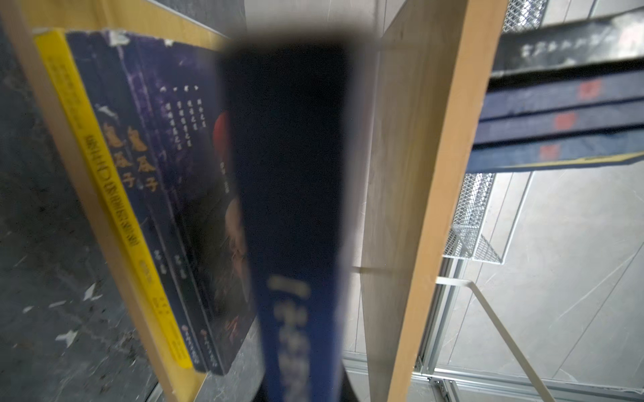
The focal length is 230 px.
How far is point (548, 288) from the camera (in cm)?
49.8
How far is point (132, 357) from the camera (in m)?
0.18
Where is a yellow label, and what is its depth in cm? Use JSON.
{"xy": [50, 42], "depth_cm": 9.0}
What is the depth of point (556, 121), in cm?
7.6
